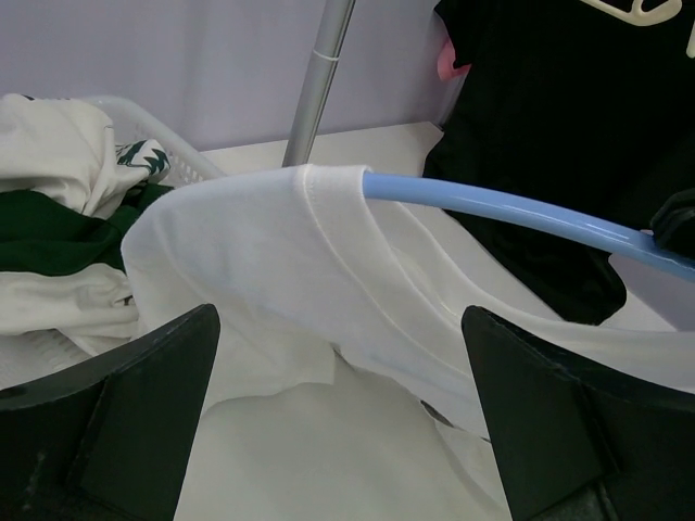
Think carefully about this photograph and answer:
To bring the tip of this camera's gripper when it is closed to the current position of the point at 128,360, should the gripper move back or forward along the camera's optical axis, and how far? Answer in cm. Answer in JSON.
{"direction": "back", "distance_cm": 5.6}

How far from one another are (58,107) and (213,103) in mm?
243

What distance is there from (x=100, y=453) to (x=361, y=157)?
69.8 centimetres

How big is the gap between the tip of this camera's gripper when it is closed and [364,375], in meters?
0.32

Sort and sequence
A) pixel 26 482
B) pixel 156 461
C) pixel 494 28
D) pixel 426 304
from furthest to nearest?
pixel 494 28
pixel 426 304
pixel 156 461
pixel 26 482

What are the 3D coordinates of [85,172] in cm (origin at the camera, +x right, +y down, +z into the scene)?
(-21.5, -7.5, 34.2)

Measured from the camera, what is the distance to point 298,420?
0.40 meters

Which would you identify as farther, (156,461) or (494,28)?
(494,28)

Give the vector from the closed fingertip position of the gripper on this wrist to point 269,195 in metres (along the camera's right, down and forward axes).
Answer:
(-0.029, -0.046, 0.015)

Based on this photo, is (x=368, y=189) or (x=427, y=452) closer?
(x=368, y=189)

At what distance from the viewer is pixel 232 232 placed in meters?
0.18

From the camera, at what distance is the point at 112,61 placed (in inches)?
18.87

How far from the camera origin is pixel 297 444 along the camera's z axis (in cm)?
38.3

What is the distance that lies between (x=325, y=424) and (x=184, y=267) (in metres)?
0.25

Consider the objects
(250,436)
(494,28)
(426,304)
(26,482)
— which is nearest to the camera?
(26,482)

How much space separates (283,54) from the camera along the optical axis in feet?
1.98

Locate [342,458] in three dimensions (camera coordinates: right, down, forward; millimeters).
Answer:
(-6, 178, 385)

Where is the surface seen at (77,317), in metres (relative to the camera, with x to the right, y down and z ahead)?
(-0.213, 0.042, 0.329)

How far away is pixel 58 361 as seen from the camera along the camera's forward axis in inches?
14.60

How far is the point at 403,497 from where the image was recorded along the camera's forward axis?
1.233 feet

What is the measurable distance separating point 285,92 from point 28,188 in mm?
408

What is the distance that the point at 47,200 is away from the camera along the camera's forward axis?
33.2 cm

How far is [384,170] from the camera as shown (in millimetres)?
730

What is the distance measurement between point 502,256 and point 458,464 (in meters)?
0.33

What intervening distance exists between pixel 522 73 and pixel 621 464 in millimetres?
685

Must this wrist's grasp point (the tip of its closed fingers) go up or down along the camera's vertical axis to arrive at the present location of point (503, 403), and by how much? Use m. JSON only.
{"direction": "down", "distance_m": 0.019}

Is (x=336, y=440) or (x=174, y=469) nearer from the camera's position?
(x=174, y=469)
